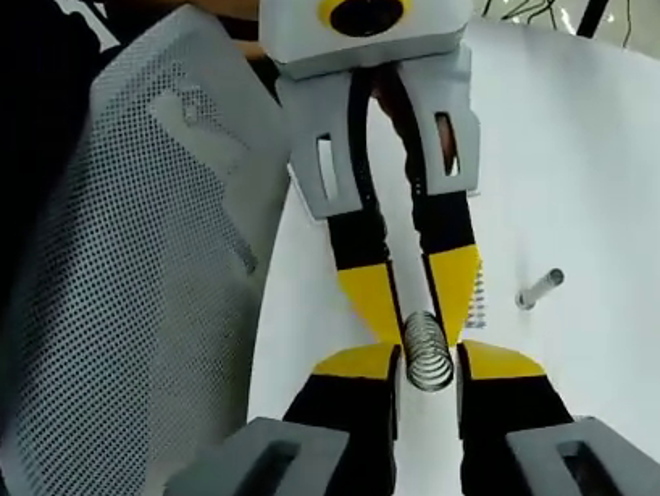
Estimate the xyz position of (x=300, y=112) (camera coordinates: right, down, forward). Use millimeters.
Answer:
(-14, -54, 132)

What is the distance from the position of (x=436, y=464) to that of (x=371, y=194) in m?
0.188

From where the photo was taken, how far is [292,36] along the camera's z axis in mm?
93

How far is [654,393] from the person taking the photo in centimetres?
16.9

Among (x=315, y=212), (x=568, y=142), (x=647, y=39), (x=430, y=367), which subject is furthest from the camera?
(x=647, y=39)

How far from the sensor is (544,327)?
0.717 ft

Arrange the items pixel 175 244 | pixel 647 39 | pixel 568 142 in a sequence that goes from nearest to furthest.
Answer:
pixel 175 244
pixel 568 142
pixel 647 39

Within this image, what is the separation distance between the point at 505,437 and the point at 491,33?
1.644 ft

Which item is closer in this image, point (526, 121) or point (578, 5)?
point (526, 121)

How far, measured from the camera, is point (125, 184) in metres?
0.195

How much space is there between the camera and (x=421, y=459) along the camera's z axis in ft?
0.652

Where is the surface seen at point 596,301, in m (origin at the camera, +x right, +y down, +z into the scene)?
(0.210, 0.052, 0.215)

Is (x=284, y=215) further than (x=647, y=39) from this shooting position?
No

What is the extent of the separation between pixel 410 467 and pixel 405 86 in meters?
0.231

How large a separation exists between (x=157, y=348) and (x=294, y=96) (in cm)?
18.9

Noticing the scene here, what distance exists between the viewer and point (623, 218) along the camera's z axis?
0.237 meters

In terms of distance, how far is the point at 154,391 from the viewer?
0.204m

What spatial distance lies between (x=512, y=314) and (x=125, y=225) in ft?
0.910

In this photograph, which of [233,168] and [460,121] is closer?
[460,121]

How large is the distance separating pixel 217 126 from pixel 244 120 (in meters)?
0.032

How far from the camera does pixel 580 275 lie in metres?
0.227

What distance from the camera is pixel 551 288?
180 mm

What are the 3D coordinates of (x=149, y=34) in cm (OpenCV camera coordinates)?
(-13.9, -13.6, 18.3)
